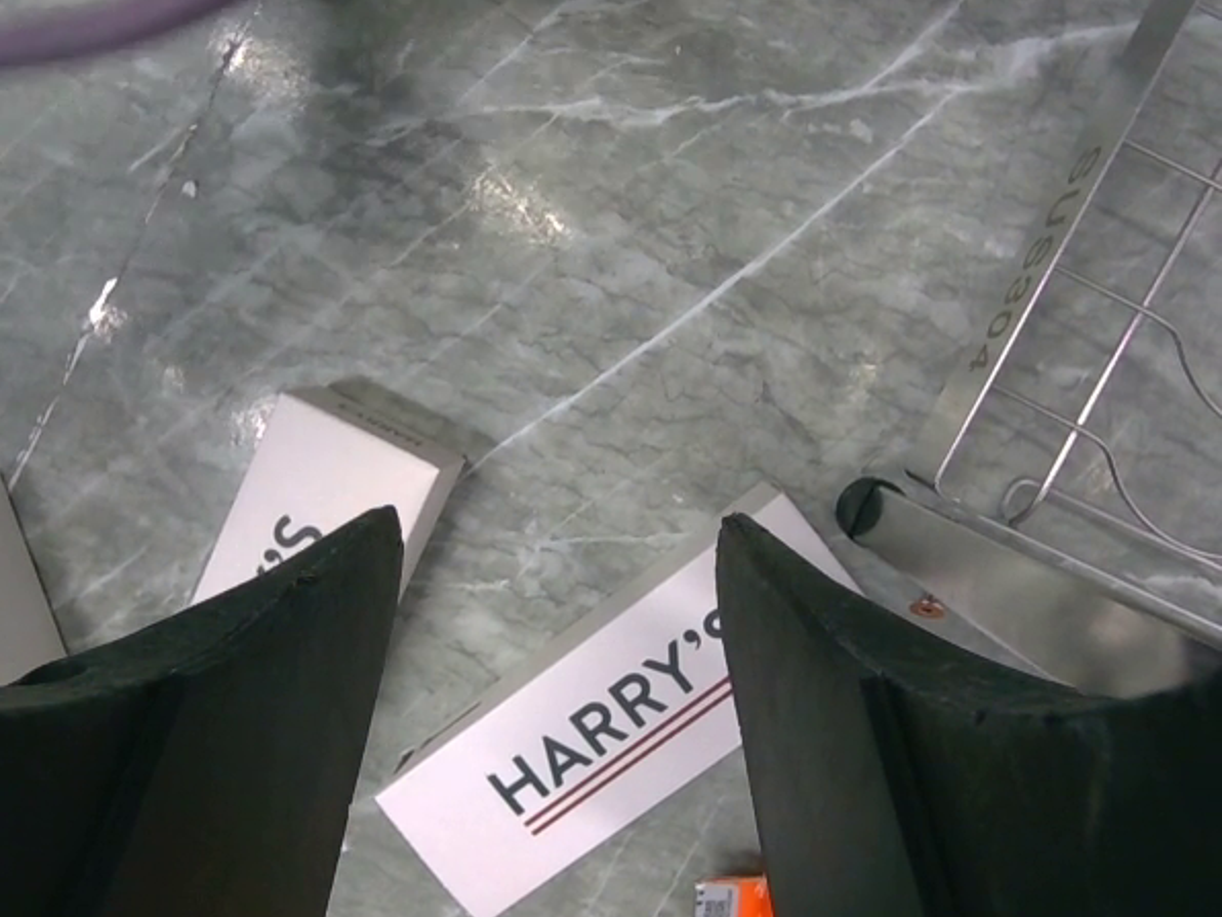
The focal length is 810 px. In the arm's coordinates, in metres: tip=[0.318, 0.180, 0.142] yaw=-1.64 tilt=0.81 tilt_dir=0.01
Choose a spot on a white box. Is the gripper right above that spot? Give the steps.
White box: at (599, 727)
Spot straight below the gripper: (602, 459)
Offset right in the picture ~ 0.002 m
Offset up in the picture ~ -0.081 m
Picture right, in the arm's axes = (cos(yaw), sin(yaw)) = (cos(-1.64), sin(-1.64)) = (-0.069, -0.998)
Picture up, in the arm's axes = (-sin(yaw), cos(yaw)) = (0.998, -0.069)
Move = offset right * picture right + offset up * picture up = 0.002 * (-0.069, -0.998) + (-0.081) * (0.998, -0.069) = (-0.081, 0.004) m
Goal = tip + move = (0.318, 0.180) + (-0.081, 0.004) = (0.237, 0.184) m
Length of the move = sqrt((-0.081)**2 + 0.004**2) = 0.081 m
Lined up (within 0.02 m)? 0.081 >= 0.02, so no
